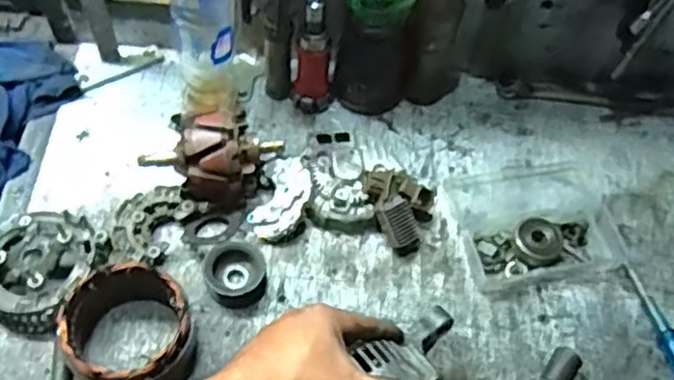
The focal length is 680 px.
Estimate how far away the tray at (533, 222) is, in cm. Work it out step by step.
Edge pixels: (463, 245), (608, 215)
Actual size ≈ 16.0 cm
Size in the image = √((608 − 463)² + (245 − 215)²) = 148 px
Depth = focal length × actual size / size in the image = 680 × 16.0 / 148 = 73.5 cm
